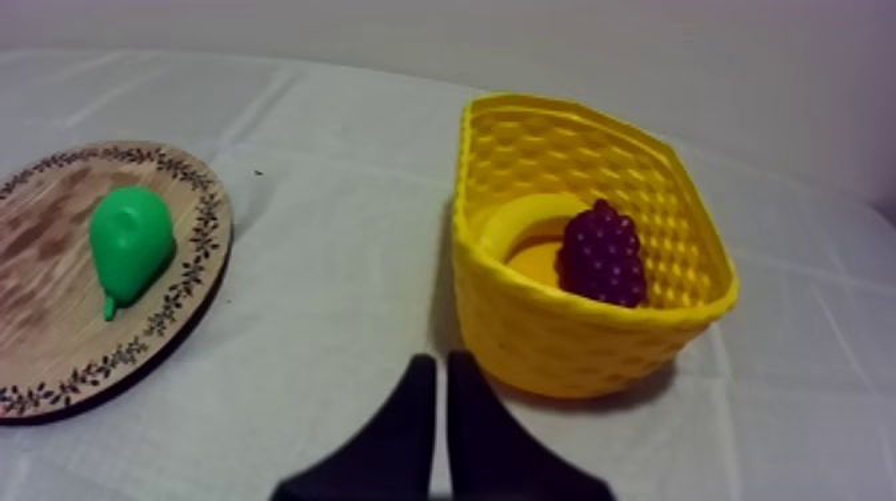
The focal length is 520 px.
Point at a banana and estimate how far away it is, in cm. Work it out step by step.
Location: (536, 215)
Edge pixels: (520, 197), (538, 235)
Size in pixels = √((538 - 520)² + (235 - 197)²) = 42 px
True size ≈ 3.2 cm
Depth = focal length × true size / size in pixels = 520 × 3.2 / 42 = 39.6 cm
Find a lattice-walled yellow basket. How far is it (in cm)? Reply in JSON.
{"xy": [564, 345], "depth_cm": 26.2}
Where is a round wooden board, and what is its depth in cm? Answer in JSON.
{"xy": [70, 352], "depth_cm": 26.0}
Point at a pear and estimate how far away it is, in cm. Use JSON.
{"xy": [132, 228], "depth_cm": 29.2}
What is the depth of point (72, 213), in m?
0.353
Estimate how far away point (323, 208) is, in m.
0.412
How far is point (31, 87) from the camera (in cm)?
49.4
